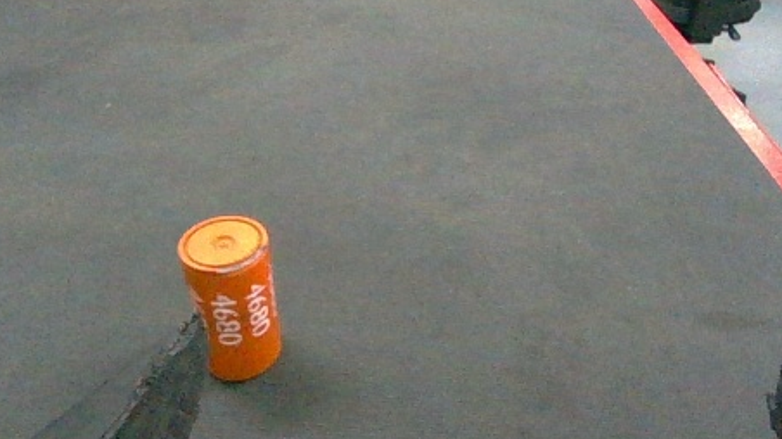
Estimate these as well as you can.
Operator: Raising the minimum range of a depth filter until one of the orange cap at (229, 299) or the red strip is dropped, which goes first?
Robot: the orange cap
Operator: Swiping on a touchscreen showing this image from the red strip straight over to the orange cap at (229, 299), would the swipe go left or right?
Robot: left
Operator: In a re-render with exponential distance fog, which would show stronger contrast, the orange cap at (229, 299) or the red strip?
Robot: the orange cap
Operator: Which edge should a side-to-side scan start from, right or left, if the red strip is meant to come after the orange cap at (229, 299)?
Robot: left
